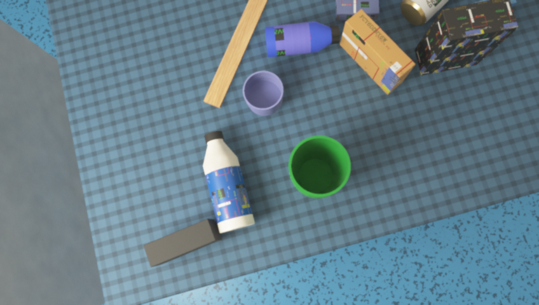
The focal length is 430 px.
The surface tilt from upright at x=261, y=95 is 90°.
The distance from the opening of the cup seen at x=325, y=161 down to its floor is 107 millimeters.
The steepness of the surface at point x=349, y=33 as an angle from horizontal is 90°.
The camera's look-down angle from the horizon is 79°.
